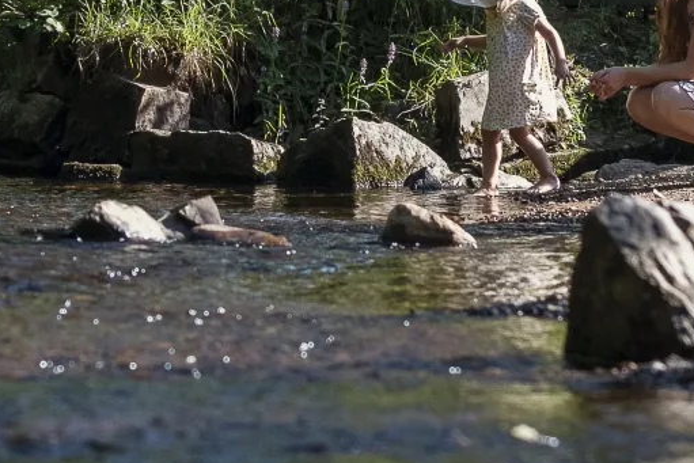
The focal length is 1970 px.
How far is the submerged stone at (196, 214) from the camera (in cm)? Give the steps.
Opposite edges: (162, 222), (219, 208)
Physical span ≈ 25.9 cm
Span in pixels = √((219 − 162)² + (222 − 208)²) = 59 px
Depth = focal length × physical span ÷ span in pixels = 1970 × 25.9 ÷ 59 = 864.8 cm
